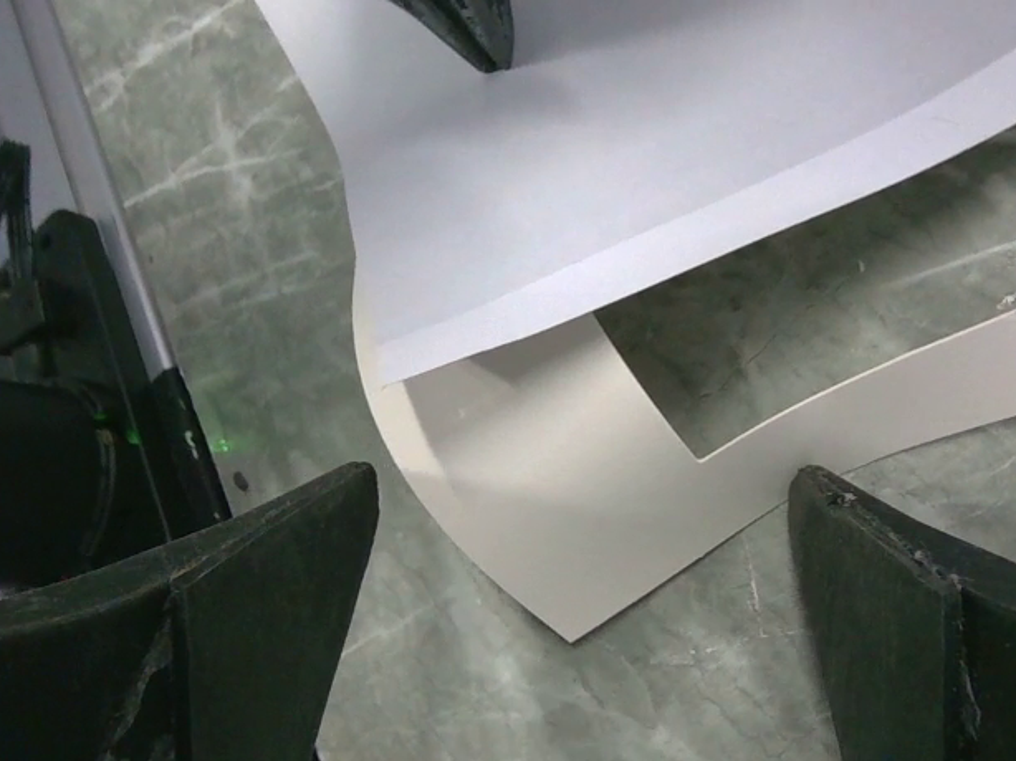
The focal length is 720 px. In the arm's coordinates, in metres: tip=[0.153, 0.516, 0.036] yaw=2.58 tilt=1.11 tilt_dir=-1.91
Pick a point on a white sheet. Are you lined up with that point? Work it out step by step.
White sheet: at (687, 123)
Going straight down, the gripper lands at: (604, 487)
Offset right in the image ≈ 0.019 m
Offset up in the image ≈ 0.088 m
Image right, in the arm's axes = (cos(yaw), sin(yaw)) = (cos(2.58), sin(2.58)) = (-0.846, 0.533)
Image up, in the arm's axes = (-sin(yaw), cos(yaw)) = (-0.533, -0.846)
Move = offset right * image right + offset up * image up = 0.019 * (-0.846, 0.533) + 0.088 * (-0.533, -0.846) = (-0.063, -0.064) m
New position = tip + move = (0.153, 0.516) + (-0.063, -0.064) = (0.090, 0.452) m
Length of the move = sqrt((-0.063)^2 + (-0.064)^2) = 0.090 m
Lined up (within 0.02 m)? 0.090 >= 0.02, so no
